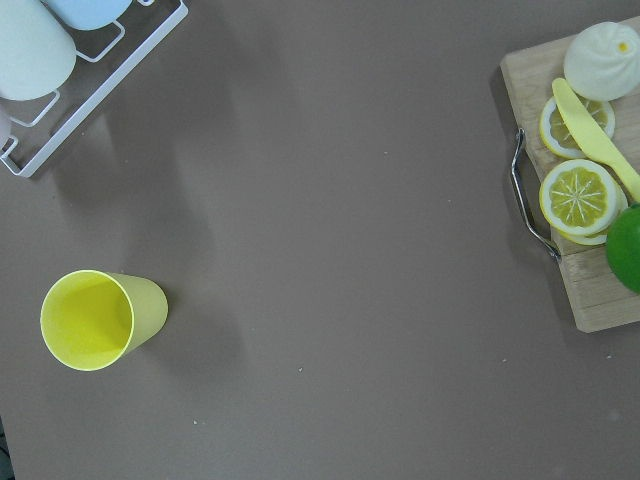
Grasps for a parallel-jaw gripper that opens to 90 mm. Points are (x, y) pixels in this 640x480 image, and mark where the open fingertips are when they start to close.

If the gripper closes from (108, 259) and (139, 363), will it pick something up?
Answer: Yes

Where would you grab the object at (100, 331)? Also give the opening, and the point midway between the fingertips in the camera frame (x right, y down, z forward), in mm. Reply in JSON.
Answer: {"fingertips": [[97, 261], [117, 371]], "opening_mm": 90, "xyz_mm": [-173, 60, 377]}

